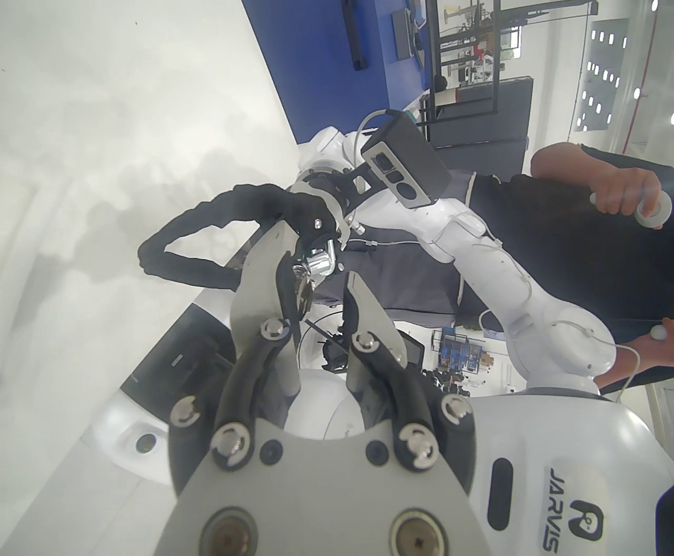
The surface at (209, 192) is farther from the camera than the surface at (278, 205) by 23 centimetres.
From the viewpoint of this photo, the surface at (542, 70) is 428 centimetres away.
The surface at (542, 527) and the surface at (91, 366) are 52 centimetres apart.
Seen from the camera, the surface at (322, 364) lies at a depth of 206 centimetres.
